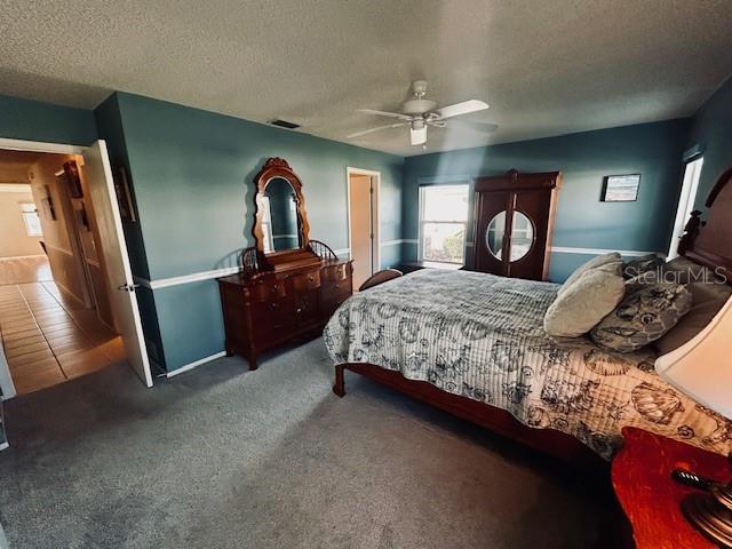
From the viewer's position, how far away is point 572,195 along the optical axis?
3.82 metres

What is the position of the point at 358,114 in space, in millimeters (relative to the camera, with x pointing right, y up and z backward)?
(-73, 1573, -2869)

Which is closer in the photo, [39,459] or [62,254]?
[39,459]

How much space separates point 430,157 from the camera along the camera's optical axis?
4.95m

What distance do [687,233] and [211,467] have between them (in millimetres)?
3687

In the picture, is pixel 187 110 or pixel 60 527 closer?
pixel 60 527

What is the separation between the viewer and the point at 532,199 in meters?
3.70

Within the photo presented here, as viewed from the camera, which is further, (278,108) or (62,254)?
(62,254)

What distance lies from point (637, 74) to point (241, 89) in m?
2.85

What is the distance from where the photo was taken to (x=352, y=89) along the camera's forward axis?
7.35 ft

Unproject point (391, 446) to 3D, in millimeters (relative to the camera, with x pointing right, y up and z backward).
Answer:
(165, -1104, -1866)

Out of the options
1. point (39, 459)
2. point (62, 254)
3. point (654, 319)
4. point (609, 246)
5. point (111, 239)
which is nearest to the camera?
point (654, 319)

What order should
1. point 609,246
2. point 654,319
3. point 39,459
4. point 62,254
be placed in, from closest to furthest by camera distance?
1. point 654,319
2. point 39,459
3. point 609,246
4. point 62,254

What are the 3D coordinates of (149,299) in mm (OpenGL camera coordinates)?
(-1965, -223, -2639)

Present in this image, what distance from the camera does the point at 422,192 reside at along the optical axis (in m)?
5.19

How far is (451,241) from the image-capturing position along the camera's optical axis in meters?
5.00

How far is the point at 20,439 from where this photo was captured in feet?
6.43

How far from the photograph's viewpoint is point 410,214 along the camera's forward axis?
537 centimetres

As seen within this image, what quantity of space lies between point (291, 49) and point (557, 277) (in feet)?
13.7

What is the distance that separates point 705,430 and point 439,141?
146 inches

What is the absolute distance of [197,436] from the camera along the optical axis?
6.50 ft

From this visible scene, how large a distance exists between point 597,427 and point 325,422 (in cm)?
159

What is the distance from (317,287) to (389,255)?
7.43 ft
